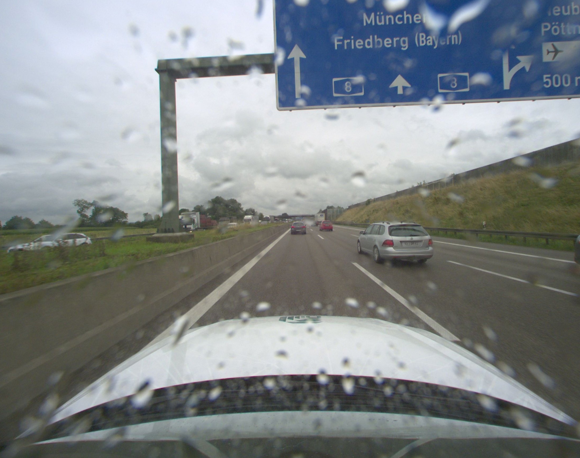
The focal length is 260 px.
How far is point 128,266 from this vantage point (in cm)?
386

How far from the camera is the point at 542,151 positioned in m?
25.6

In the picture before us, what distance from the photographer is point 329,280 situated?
651 centimetres

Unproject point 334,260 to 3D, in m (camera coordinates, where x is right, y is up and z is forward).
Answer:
(1.68, -1.16, 9.66)

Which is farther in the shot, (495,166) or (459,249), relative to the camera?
(495,166)

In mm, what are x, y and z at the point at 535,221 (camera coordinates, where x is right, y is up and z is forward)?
(17586, 551, 17919)

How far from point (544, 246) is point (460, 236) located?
6729 millimetres

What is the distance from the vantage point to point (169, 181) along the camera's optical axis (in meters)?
9.12

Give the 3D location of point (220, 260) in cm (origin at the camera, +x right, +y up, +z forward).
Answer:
(-211, -95, 802)

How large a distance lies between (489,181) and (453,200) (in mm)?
4396

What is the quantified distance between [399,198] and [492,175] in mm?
26822

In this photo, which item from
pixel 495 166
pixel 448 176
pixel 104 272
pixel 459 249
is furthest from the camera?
pixel 448 176

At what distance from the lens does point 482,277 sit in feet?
21.6

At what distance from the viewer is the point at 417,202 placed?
148ft

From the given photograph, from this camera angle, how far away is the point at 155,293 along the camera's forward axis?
4.45 metres

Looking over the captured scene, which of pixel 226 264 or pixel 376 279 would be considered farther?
pixel 226 264

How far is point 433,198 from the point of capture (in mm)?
41835

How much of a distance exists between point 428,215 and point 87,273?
3890cm

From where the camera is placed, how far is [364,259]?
31.9 feet

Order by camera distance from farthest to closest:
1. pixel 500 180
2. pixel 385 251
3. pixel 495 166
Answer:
pixel 495 166
pixel 500 180
pixel 385 251

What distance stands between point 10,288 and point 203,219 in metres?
43.2

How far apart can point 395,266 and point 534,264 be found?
4682mm
